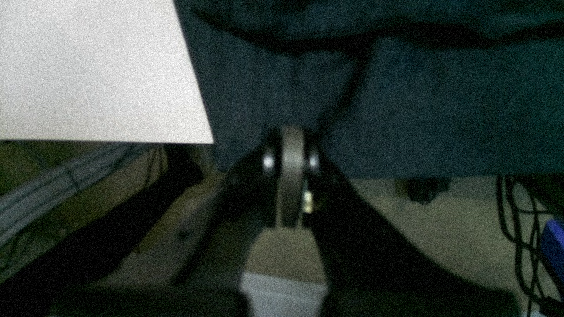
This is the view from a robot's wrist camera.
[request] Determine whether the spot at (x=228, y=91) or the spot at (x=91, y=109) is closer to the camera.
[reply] That's the spot at (x=228, y=91).
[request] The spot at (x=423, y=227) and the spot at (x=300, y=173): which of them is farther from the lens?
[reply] Looks like the spot at (x=423, y=227).
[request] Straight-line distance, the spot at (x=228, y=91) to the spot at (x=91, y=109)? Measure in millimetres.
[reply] The distance is about 93 mm.
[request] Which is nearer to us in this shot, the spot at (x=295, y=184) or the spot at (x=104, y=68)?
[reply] The spot at (x=295, y=184) is the nearer one.
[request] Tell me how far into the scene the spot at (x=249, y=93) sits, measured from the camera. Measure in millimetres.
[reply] 119 mm, roughly.
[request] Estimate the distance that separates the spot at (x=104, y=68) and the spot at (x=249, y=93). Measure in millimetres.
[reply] I'd say 82 mm.
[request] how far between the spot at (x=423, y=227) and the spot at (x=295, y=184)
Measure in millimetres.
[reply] Looks like 1006 mm.
